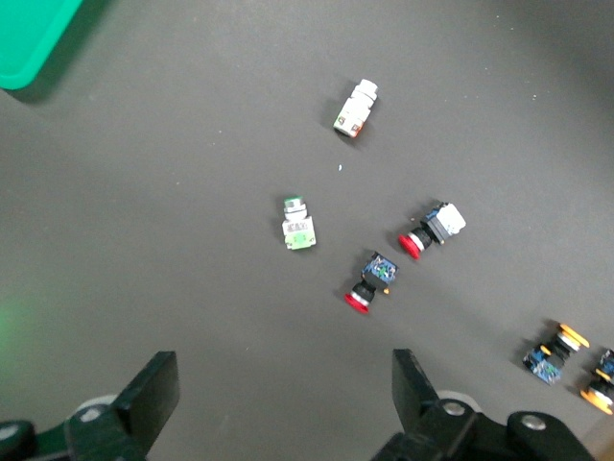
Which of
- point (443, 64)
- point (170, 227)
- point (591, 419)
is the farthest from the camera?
point (591, 419)

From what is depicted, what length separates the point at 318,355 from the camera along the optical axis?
1.714 feet

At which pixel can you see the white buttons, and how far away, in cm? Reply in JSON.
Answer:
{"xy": [298, 224], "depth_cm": 45.9}

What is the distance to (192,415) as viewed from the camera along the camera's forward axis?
0.543 metres

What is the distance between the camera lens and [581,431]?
1.766ft

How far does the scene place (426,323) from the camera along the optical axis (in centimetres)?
51.0

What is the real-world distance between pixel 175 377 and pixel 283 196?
0.346 metres

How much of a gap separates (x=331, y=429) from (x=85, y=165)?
498 mm

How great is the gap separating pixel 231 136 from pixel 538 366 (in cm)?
50.7

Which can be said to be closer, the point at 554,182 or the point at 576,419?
the point at 554,182

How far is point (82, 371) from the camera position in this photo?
0.531m

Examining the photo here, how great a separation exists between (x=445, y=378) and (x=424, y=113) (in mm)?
364

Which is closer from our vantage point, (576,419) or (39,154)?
(39,154)

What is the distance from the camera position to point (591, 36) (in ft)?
1.443

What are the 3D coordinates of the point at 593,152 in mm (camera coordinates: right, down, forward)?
(358, -104, 465)

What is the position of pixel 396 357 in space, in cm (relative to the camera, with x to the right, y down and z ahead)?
(3.4, 4.8, 14.3)

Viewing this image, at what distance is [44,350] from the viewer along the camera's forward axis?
20.70 inches

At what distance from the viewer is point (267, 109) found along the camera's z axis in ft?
1.513
